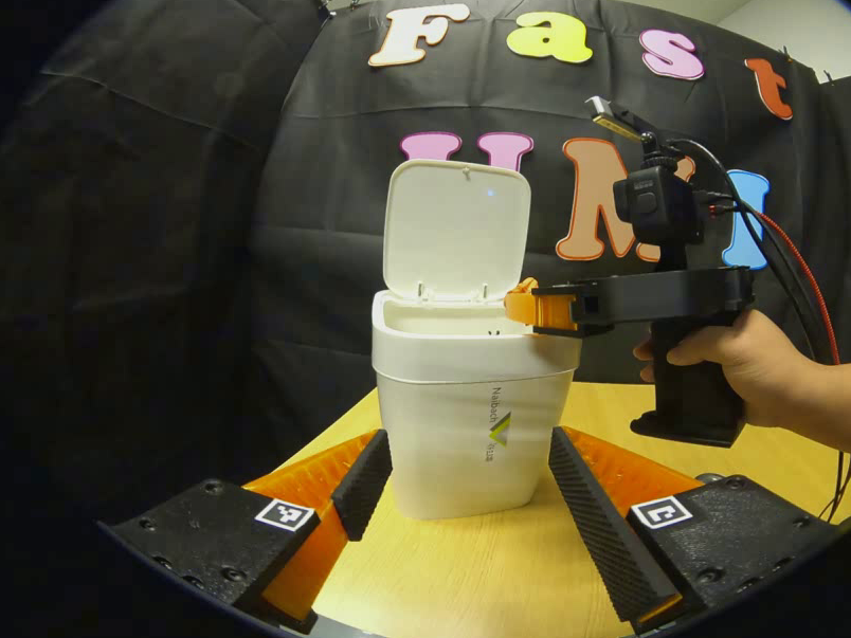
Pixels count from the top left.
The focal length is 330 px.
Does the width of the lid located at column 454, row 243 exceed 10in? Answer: No.
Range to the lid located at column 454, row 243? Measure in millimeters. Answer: The camera sees the lid located at column 454, row 243 at a depth of 426mm.
